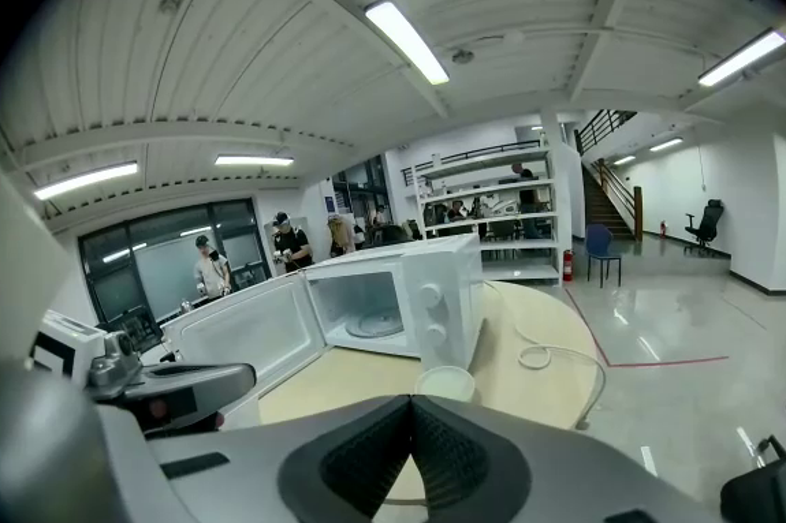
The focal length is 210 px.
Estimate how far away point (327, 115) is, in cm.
225.2
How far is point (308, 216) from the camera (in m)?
4.547
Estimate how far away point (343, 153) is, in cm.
336.8
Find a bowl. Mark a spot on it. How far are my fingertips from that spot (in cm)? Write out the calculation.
Where the fingertips would meet: at (399, 390), depth ≈ 10.7 cm
Bowl: at (446, 383), depth ≈ 33.8 cm
Forward = object depth − fingertip depth = 33.8 − 10.7 = 23.1 cm
Right of the fingertips ≈ 6.5 cm
Down from the fingertips ≈ 10.2 cm
Total distance = √(forward² + right² + down²) = √(23.1² + 6.5² + 10.2²) = 26.1 cm
